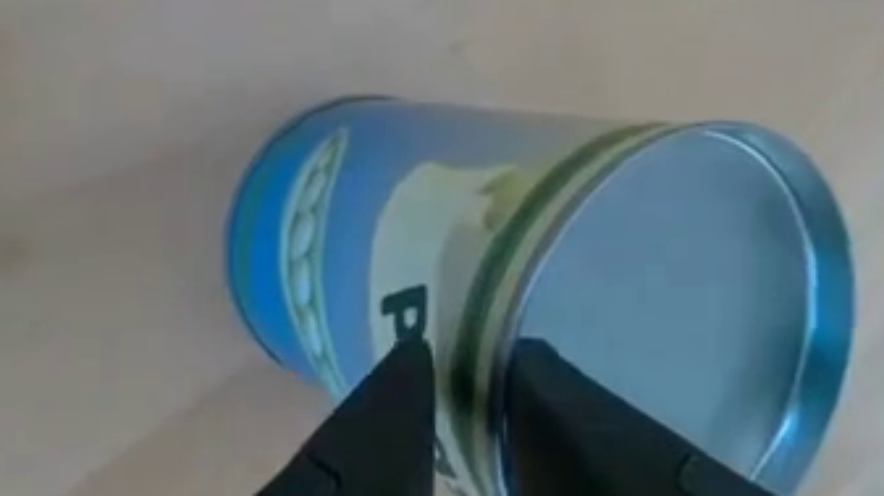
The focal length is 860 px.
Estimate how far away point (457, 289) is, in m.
0.107
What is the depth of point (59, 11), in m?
0.155
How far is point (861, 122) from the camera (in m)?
0.272
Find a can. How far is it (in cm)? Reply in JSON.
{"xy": [554, 308], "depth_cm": 10.5}
